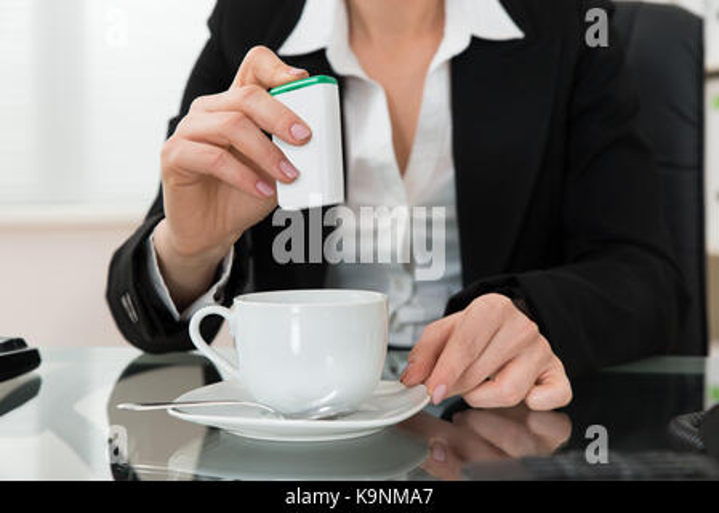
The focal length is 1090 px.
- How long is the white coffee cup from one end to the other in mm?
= 108
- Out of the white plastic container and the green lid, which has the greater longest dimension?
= white plastic container
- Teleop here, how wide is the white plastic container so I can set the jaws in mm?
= 40
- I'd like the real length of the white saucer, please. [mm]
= 144
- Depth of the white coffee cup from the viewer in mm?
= 603
